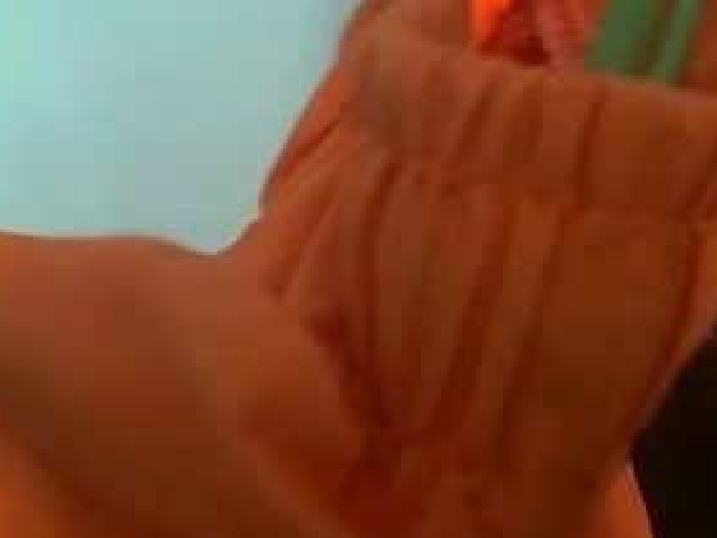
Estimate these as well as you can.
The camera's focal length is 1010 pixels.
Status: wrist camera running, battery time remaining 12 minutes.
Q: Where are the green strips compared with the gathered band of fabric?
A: The green strips are just above the gathered band, toward the right.
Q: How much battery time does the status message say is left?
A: The status message says 12 minutes of battery time are left.
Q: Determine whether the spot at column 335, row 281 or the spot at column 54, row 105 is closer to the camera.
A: spot at column 335, row 281
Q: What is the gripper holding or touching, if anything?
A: Can't tell; no gripper is clearly visible
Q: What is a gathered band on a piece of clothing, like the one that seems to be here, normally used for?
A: It is normally used to make the clothing fit snugly and stay in place.
